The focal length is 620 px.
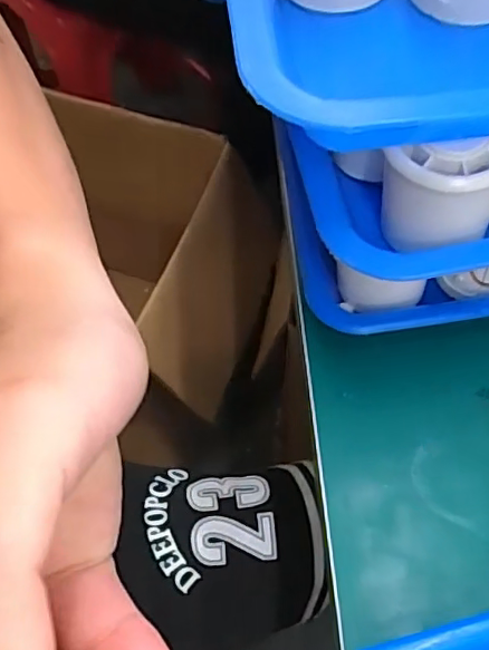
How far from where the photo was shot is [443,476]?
0.300m

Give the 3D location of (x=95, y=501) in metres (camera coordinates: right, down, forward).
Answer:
(-0.040, 0.050, 0.175)

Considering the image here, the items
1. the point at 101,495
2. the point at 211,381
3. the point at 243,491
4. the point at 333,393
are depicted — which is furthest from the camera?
the point at 211,381

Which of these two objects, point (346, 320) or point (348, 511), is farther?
point (346, 320)

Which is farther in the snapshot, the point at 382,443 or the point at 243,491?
the point at 243,491

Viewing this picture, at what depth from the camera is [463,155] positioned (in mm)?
253

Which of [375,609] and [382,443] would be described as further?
[382,443]

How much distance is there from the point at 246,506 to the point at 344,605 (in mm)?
223

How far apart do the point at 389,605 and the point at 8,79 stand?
25.7 cm

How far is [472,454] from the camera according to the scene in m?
0.306

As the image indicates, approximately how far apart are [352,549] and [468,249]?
5.83 inches

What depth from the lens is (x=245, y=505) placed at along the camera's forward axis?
490 mm

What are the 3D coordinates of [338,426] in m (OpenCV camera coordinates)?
(0.050, 0.055, 0.317)

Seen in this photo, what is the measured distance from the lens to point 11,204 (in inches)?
7.84

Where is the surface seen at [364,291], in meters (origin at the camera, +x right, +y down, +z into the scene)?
(0.068, -0.016, 0.343)

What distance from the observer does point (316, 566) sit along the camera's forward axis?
49.9 centimetres

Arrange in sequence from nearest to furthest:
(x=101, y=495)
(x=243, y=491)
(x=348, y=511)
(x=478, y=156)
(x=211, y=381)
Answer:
(x=101, y=495), (x=478, y=156), (x=348, y=511), (x=243, y=491), (x=211, y=381)

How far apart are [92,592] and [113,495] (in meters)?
0.029

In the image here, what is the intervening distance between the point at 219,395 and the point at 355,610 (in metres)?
0.573

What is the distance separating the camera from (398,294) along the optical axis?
34.2cm

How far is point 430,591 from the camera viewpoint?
0.884 ft

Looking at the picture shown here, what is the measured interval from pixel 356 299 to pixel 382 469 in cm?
9.7

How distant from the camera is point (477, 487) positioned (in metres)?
0.295
